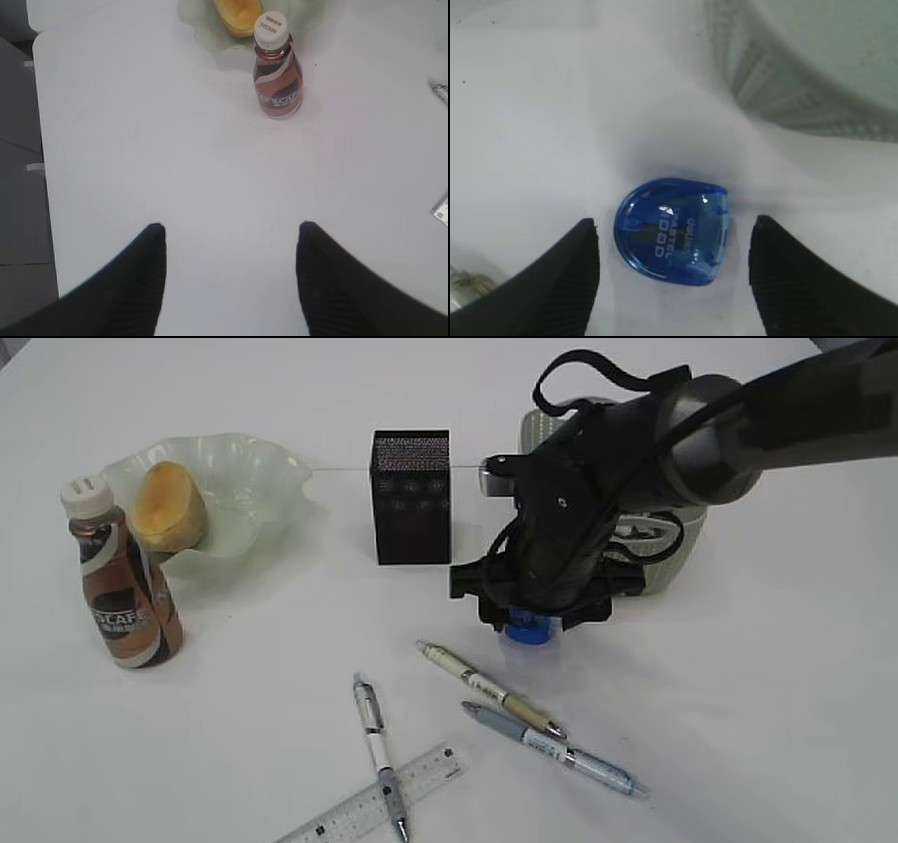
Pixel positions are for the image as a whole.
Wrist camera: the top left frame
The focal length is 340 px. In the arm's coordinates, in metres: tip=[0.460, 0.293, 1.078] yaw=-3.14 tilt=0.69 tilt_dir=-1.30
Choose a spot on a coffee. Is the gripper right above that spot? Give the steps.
Coffee: pixel (278, 77)
Where the gripper would land: (282, 256)
Error right in the picture ≈ 0.008 m
Error up in the picture ≈ 0.182 m
Picture right, in the arm's axes = (cos(yaw), sin(yaw)) = (cos(-3.14), sin(-3.14)) = (-1.000, -0.002)
Picture up, in the arm's axes = (-sin(yaw), cos(yaw)) = (0.002, -1.000)
Move = error right × picture right + error up × picture up = 0.008 × (-1.000, -0.002) + 0.182 × (0.002, -1.000) = (-0.008, -0.182) m
New position = tip + move = (0.460, 0.293) + (-0.008, -0.182) = (0.452, 0.111) m
Length of the move = √((-0.008)² + (-0.182)²) = 0.182 m
Lined up (within 0.02 m)? 0.182 ≥ 0.02, so no
